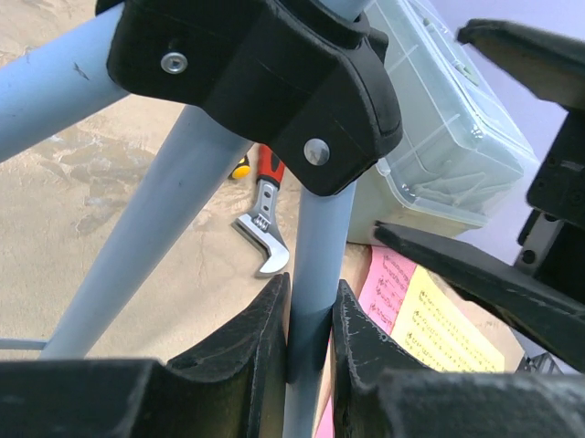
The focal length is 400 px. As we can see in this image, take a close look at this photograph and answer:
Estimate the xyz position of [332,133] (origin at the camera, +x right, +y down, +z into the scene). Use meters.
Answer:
(0.008, -0.018, 0.081)

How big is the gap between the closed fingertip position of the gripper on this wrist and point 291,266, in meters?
0.276

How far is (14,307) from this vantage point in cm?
26.7

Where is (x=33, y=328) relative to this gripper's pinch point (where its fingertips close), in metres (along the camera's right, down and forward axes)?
(-0.172, 0.045, 0.118)

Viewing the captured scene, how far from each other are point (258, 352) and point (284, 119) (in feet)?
0.156

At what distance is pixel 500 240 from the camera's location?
26.90 inches

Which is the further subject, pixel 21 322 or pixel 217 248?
pixel 217 248

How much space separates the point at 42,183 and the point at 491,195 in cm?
47.1

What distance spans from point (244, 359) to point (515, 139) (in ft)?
1.575

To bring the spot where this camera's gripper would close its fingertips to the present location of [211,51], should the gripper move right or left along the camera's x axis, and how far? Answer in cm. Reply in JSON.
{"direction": "left", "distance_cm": 2.2}

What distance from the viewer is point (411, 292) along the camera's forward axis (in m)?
0.524

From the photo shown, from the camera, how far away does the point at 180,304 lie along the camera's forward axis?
1.091 feet

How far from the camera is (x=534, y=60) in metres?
0.098

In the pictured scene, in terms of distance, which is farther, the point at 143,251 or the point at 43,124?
the point at 143,251

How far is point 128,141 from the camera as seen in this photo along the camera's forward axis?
1.286 ft

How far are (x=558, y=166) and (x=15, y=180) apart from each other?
352 mm

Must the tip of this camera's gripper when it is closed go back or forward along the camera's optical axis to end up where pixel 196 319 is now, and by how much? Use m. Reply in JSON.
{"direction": "forward", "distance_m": 0.184}

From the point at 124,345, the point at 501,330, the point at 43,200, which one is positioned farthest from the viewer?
the point at 501,330

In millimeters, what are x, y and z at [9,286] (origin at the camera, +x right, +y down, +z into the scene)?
(-182, 43, 272)

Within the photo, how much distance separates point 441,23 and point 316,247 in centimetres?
60.0

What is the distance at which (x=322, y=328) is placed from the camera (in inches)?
4.42

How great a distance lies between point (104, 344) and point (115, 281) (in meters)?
0.197

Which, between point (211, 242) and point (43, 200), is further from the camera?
point (211, 242)

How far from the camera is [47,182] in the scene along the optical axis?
0.325 metres

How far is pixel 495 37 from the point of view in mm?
97

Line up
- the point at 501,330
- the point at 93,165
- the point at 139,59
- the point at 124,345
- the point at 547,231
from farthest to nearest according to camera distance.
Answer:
the point at 501,330 > the point at 93,165 > the point at 124,345 > the point at 547,231 > the point at 139,59

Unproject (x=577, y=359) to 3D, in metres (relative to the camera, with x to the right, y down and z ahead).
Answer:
(0.083, 0.041, 0.107)
